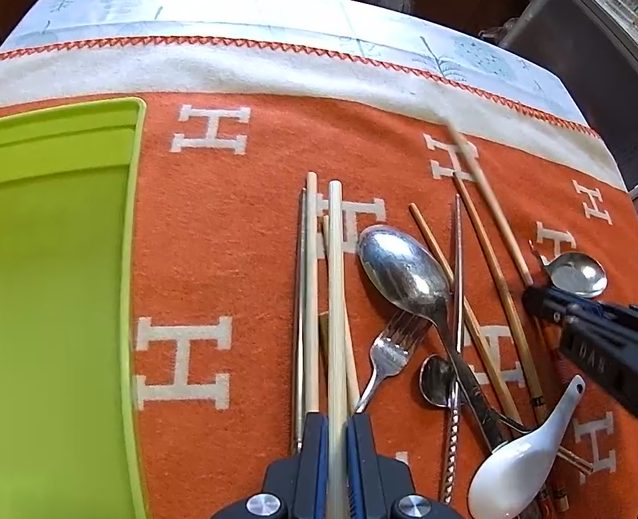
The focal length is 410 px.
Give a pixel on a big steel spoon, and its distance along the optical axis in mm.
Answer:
(408, 270), 216 mm

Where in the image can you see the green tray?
[59,304]

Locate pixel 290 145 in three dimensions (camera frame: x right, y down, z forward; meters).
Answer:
(-0.019, -0.074, 0.259)

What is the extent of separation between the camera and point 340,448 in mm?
111

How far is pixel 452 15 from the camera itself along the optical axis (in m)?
0.898

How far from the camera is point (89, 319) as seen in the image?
176 mm

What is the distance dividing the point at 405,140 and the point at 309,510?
26.7 cm

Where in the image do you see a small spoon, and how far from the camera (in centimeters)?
(436, 381), 20.2 centimeters

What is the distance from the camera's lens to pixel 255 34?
0.323 meters

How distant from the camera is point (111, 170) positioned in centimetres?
21.6

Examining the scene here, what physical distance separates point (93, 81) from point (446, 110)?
283 mm

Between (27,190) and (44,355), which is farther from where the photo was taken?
(27,190)

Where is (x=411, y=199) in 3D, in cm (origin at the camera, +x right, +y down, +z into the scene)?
(6.0, -4.0, 26.4)

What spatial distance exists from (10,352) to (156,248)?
0.095 m

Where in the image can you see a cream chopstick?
(334,298)

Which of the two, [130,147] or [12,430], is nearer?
[12,430]

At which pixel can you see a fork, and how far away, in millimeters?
(390,354), 208 millimeters

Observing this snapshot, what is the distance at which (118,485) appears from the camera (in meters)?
0.144

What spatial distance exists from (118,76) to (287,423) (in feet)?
0.866

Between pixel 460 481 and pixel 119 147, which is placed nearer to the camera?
pixel 460 481

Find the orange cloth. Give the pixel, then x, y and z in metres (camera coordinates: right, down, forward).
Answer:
(224, 244), at (-0.050, -0.009, 0.215)

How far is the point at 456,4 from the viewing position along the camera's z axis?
869 millimetres

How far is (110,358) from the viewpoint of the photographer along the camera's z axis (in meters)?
0.170
